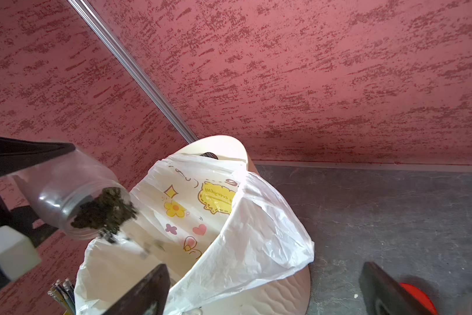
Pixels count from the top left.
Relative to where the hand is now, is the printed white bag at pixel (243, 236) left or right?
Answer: Left
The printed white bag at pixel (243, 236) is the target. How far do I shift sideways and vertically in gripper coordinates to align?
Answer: Left 20 mm and down 53 mm
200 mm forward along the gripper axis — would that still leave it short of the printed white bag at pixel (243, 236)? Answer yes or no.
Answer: No
